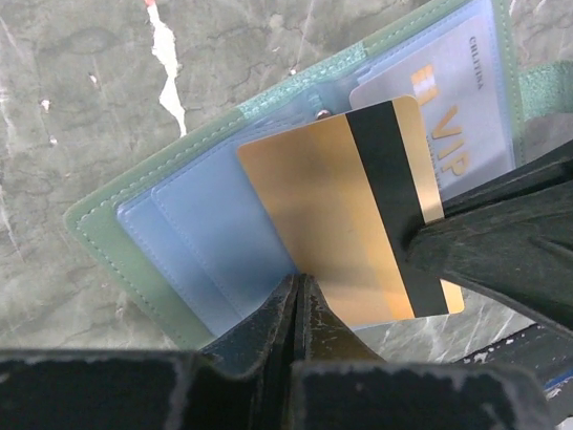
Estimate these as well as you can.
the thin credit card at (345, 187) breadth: 53 mm
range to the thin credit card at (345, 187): 129 mm
